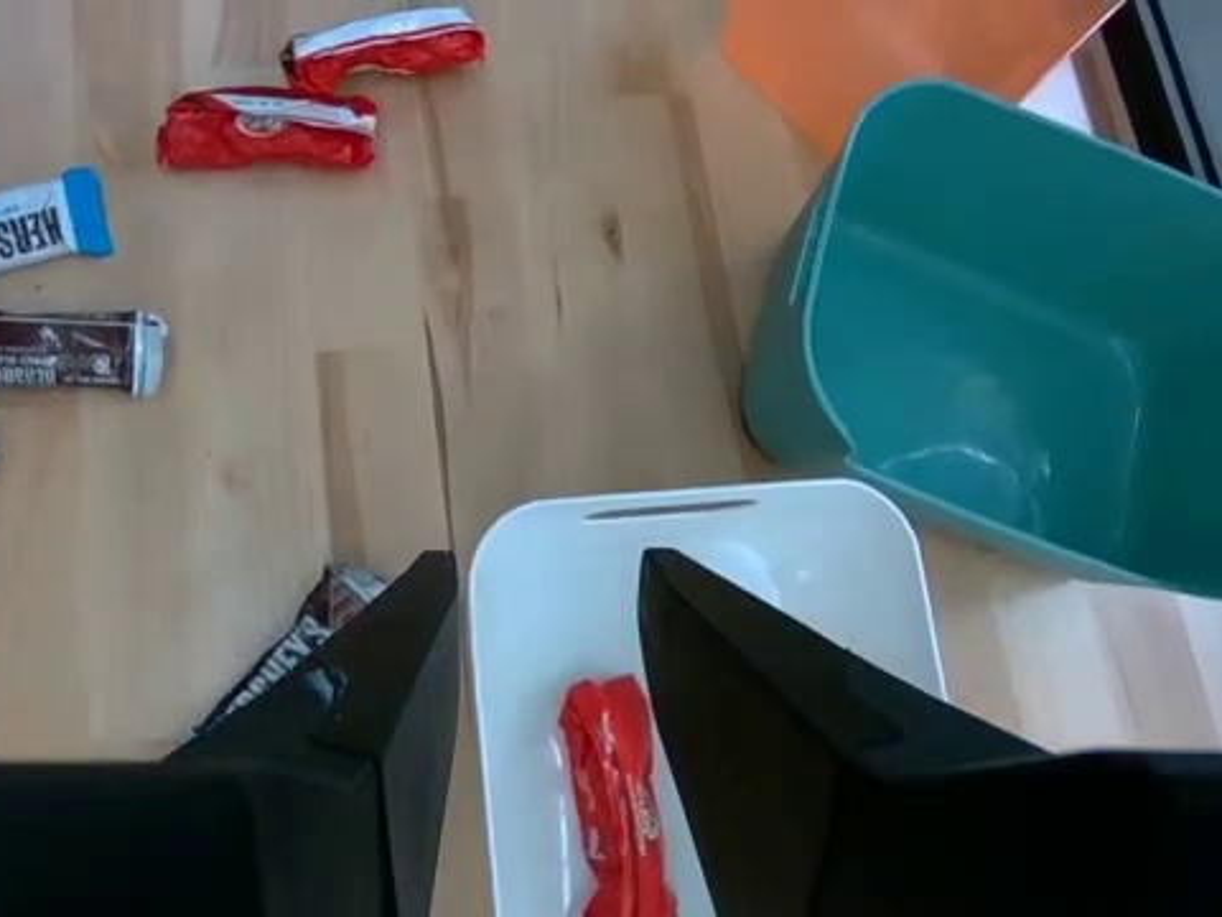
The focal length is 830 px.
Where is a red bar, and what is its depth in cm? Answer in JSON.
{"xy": [617, 796], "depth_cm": 27.9}
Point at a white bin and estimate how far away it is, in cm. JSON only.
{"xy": [803, 561], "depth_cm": 30.2}
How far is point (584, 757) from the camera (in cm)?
28.4
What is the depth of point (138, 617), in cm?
28.9
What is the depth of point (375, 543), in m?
0.307
